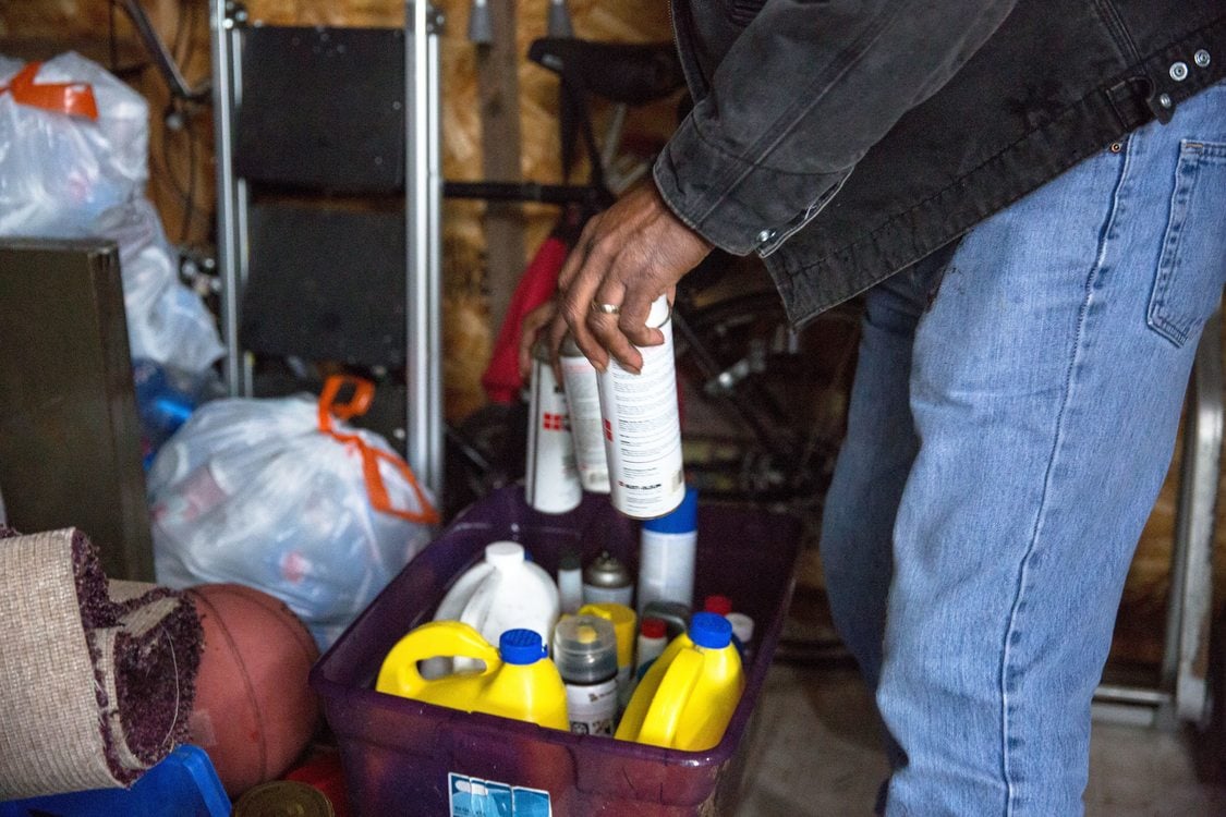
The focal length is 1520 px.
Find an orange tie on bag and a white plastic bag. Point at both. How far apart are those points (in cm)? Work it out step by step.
Orange tie on bag: at (366, 451), depth ≈ 205.1 cm
White plastic bag: at (286, 504), depth ≈ 195.0 cm
Difference across the image ≈ 11.0 cm
Depth difference = 205.1 - 195.0 = 10.1 cm
Total distance = √(difference across the image² + depth difference²) = √(11.0² + 10.1²) = 14.9 cm
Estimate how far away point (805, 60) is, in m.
1.23
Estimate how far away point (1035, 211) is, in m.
1.31
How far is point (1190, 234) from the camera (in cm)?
129.2
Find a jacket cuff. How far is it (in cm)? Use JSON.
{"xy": [736, 195], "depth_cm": 129.0}
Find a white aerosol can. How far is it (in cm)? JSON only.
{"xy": [644, 427], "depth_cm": 149.0}
